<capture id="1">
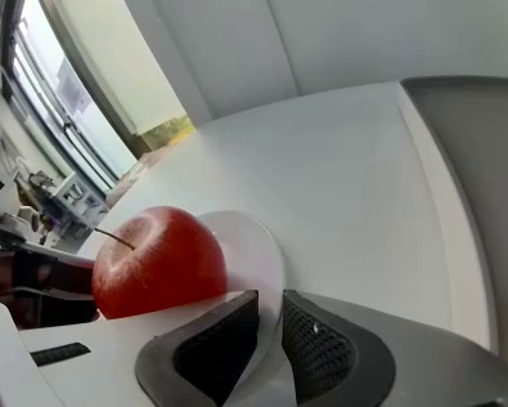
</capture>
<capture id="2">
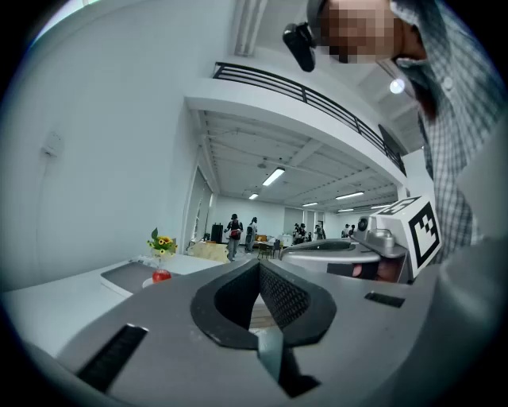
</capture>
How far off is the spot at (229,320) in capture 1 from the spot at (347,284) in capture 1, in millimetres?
73 mm or so.
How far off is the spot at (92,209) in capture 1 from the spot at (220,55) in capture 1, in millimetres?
That's roughly 3075 mm.
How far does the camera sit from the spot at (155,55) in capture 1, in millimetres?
472 mm, roughly.
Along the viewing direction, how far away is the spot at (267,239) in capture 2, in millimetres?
Roughly 4077 mm.
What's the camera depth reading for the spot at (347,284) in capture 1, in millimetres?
Roughly 106 mm.
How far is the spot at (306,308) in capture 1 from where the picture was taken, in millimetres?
84 mm or so.
